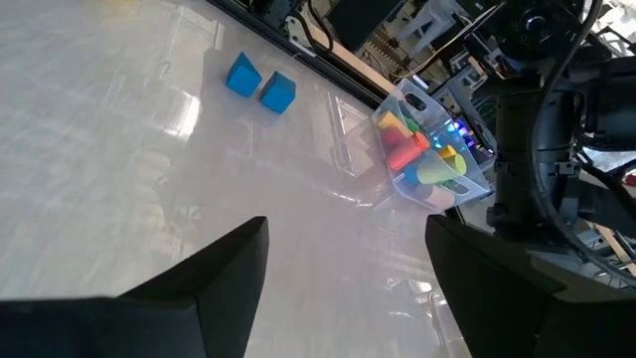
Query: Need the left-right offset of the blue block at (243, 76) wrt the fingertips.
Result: Left: 8.8 cm.
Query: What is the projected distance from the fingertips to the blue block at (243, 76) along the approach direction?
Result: Approximately 26.0 cm.
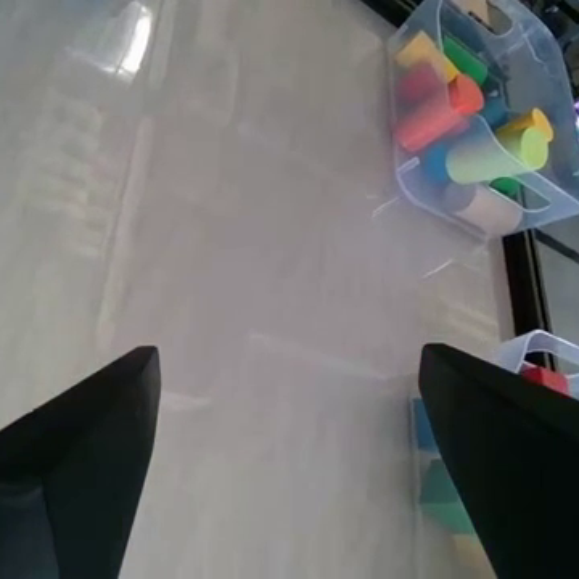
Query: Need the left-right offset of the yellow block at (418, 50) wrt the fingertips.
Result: Right: 13.7 cm.
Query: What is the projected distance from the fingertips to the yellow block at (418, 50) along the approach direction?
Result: Approximately 36.4 cm.
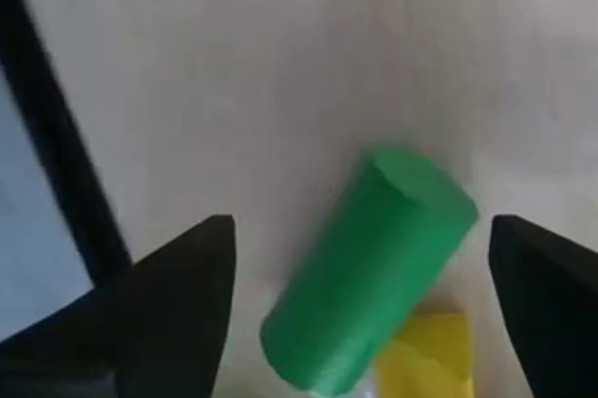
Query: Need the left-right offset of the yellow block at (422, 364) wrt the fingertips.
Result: Right: 1.9 cm.
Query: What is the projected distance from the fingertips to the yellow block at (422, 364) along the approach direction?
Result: Approximately 3.3 cm.
